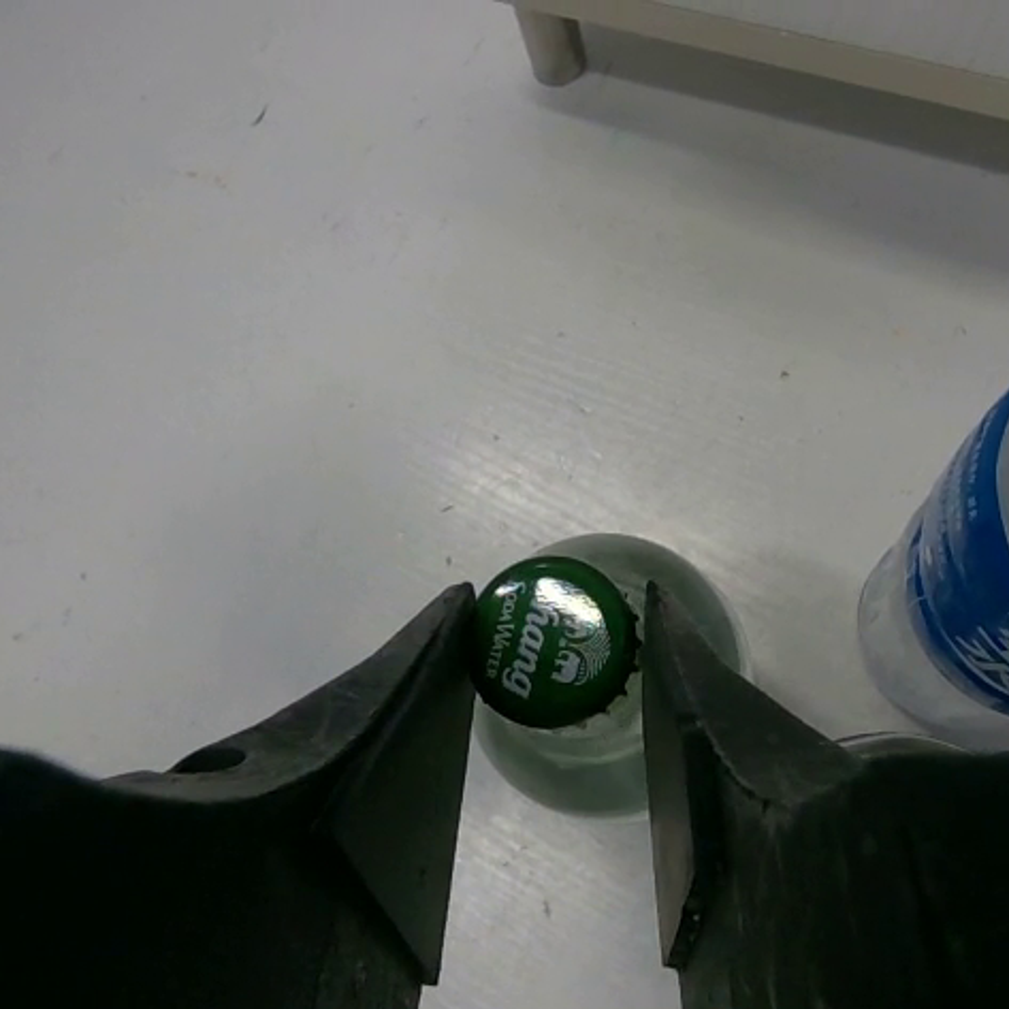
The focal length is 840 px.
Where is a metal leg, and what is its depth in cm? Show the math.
Pixel: (555, 47)
Opposite edges: (527, 49), (582, 38)
Span in pixels = √((582 − 527)² + (49 − 38)²) = 56 px
Real span ≈ 2.3 cm
Depth = focal length × real span / span in pixels = 840 × 2.3 / 56 = 34.5 cm
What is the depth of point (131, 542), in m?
0.34
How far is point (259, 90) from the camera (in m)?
0.40
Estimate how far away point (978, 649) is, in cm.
15.1
